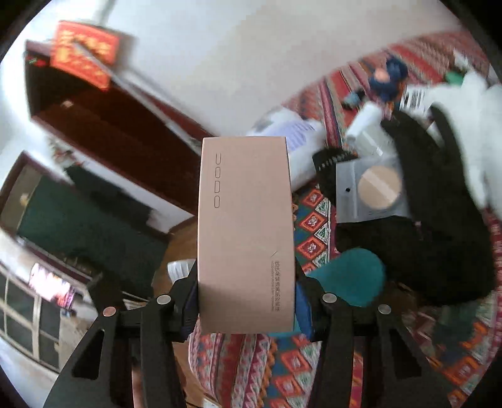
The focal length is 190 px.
Query: Give your best guess for how wide the long pink box is. Report lengths in centimetres. Return JSON.
Result: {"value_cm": 5.0}
Query: Guess how far the long pink box is from the lens. Report lengths in centimetres. Return JSON.
Result: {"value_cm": 9.9}
